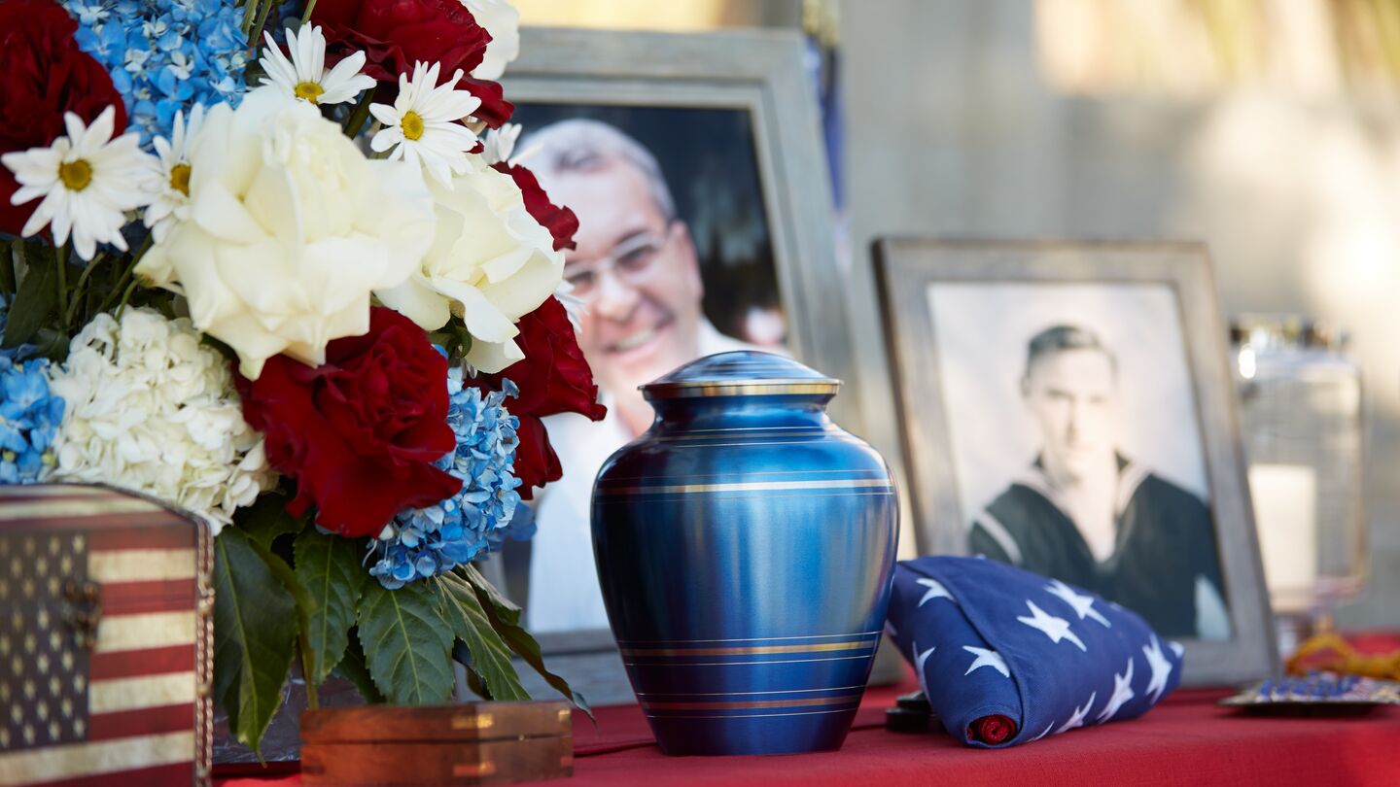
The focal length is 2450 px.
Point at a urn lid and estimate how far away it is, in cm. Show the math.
Pixel: (741, 378)
Endpoints: (640, 387), (839, 380)
Size in the image = sqrt((839 - 640)**2 + (387 - 380)**2) = 199 px
Physical size ~ 12.4 cm
Distance = focal length * physical size / size in the image = 2450 * 12.4 / 199 = 152.7 cm
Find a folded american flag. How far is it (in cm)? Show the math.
Pixel: (1024, 650)
Endpoints: (890, 614), (1174, 686)
Size in the image = sqrt((1174 - 890)**2 + (686 - 614)**2) = 293 px
Physical size ~ 20.0 cm
Distance = focal length * physical size / size in the image = 2450 * 20.0 / 293 = 167.2 cm
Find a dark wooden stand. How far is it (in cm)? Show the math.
Pixel: (436, 744)
Endpoints: (301, 749), (573, 741)
Size in the image = sqrt((573 - 301)**2 + (749 - 741)**2) = 272 px
Physical size ~ 14.8 cm
Distance = focal length * physical size / size in the image = 2450 * 14.8 / 272 = 133.3 cm
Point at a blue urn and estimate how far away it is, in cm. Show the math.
Pixel: (747, 559)
Endpoints: (738, 352), (752, 752)
Size in the image = sqrt((752 - 738)**2 + (752 - 352)**2) = 400 px
Physical size ~ 24.4 cm
Distance = focal length * physical size / size in the image = 2450 * 24.4 / 400 = 149.4 cm
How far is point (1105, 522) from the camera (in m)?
2.159
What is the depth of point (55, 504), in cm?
128.0
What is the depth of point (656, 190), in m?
2.090
